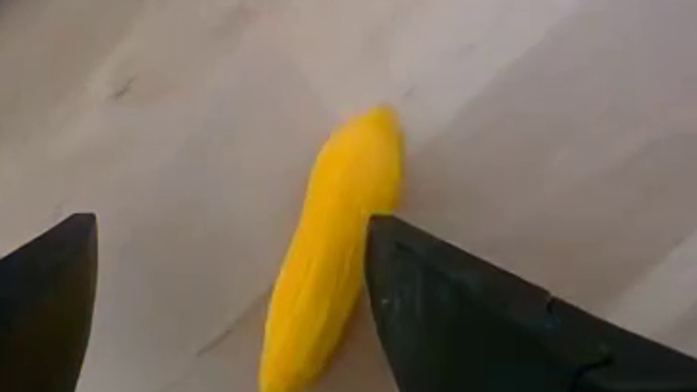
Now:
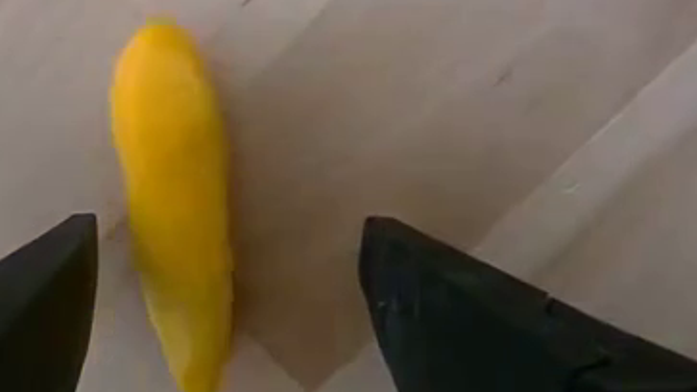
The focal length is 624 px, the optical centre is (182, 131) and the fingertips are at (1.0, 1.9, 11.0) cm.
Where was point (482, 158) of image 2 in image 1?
[605, 237]
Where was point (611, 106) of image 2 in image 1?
out of view
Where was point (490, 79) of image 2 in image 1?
[610, 172]
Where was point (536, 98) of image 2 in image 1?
[652, 191]
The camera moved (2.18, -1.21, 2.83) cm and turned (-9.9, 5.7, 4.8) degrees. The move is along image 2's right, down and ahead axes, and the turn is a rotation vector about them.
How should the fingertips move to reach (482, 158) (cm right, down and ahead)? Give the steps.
Match in image 1: (605, 237)
Lens distortion: small
Without the rotation = (605, 237) rotated by (9.9, -5.7, -4.8) degrees = (519, 95)
Parallax in y = 95 − 158 = -63 px
Pixels from centre = 95 − 131 = -36 px
Depth = (focal length × move down − pixels from centre × move ahead) / parallax = (624 × (-1.21) − (-36) × 2.83) / (-63) = (-755.04 − (-101.88)) / (-63) = -653.16 / (-63) = 10.4 cm
Right of the camera = (x − centre x) × depth / focal length = (482 − 182) × 10.4 / 624 = 5.0 cm
Down from the camera = (y − centre y) × depth / focal length = (158 − 131) × 10.4 / 624 = 0.5 cm
From the fingertips = (right, down, depth) − fingertips = (5.0, 0.5, 10.4) − (1.0, 1.9, 11.0) = (4.0, -1.4, -0.6) cm
Between the fingers? maybe
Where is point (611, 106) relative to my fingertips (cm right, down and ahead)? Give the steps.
Match in image 1: out of view, so can't triangulate
Estimated depth ≈ 9.7 cm
Right of the camera = (x − centre x) × depth / focal length = (611 − 182) × 9.7 / 624 = 6.7 cm
Down from the camera = (y − centre y) × depth / focal length = (106 − 131) × 9.7 / 624 = -0.4 cm
From the fingertips = (right, down, depth) − fingertips = (6.7, -0.4, 9.7) − (1.0, 1.9, 11.0) = (5.7, -2.3, -1.3) cm
Between the fingers? no
